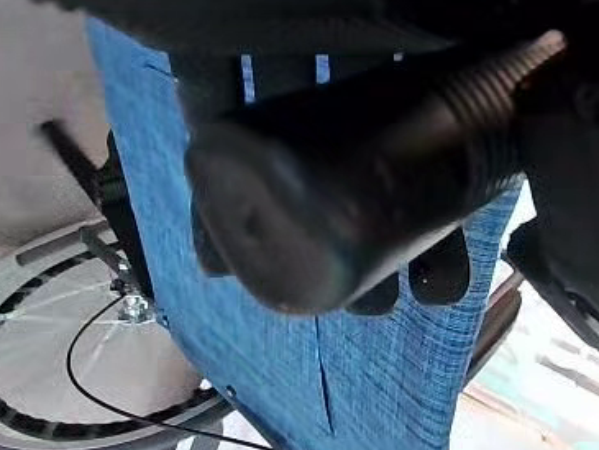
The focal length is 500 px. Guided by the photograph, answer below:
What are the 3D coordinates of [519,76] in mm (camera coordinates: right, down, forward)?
(32, -21, 69)

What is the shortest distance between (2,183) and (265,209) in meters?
0.795

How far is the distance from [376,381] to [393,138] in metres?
0.202

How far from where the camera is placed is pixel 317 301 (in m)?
0.075

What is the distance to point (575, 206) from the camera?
71mm

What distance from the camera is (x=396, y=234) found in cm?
6.7

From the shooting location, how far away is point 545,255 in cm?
8.1

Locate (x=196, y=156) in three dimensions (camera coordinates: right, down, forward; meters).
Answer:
(-0.015, -0.010, 0.073)

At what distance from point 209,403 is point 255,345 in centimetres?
37.1

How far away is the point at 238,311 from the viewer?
13.95 inches

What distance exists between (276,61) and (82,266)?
0.891 meters

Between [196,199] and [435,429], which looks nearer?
[196,199]

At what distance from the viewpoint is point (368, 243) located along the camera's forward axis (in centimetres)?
6.6

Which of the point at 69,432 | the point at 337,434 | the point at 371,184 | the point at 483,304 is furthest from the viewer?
the point at 69,432

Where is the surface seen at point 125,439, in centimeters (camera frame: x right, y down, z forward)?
(-20.4, 25.4, 61.5)

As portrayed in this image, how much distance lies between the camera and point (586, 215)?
0.071 metres

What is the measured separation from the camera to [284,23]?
0.223ft

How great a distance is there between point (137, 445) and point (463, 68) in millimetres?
650

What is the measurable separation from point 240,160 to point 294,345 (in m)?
0.240

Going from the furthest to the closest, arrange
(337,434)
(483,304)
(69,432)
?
(69,432)
(337,434)
(483,304)

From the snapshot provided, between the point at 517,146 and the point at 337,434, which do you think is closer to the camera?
the point at 517,146

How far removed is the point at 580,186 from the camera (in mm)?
68

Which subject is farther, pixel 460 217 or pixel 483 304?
pixel 483 304
